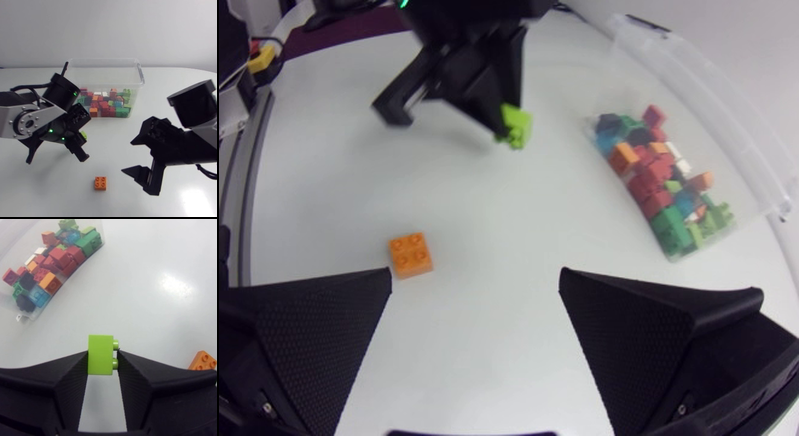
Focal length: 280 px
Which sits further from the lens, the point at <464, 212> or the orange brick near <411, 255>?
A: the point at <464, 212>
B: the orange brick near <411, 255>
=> A
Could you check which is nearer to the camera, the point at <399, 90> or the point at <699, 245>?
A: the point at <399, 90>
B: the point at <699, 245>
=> A
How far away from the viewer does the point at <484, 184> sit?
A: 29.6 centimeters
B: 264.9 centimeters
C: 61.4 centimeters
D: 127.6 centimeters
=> A
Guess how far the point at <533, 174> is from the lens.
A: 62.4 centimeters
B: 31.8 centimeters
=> B
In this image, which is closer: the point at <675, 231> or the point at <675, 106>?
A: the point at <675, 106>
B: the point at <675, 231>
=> A
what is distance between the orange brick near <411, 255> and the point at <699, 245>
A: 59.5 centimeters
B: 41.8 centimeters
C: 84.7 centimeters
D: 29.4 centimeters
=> D
